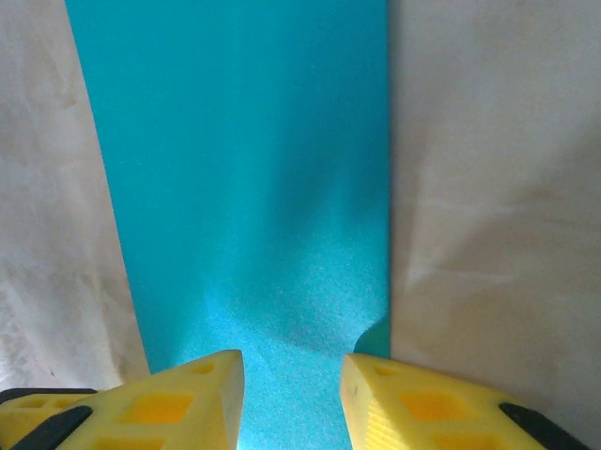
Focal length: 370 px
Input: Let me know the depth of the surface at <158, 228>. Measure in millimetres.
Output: It's 119 millimetres away.
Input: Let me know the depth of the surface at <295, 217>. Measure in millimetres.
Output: It's 87 millimetres away.
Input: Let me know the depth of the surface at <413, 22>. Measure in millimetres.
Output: It's 62 millimetres away.
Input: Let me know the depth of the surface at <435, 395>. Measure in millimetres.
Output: It's 70 millimetres away.
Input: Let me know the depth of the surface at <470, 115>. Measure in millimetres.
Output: It's 61 millimetres away.
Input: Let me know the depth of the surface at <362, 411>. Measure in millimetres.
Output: It's 78 millimetres away.
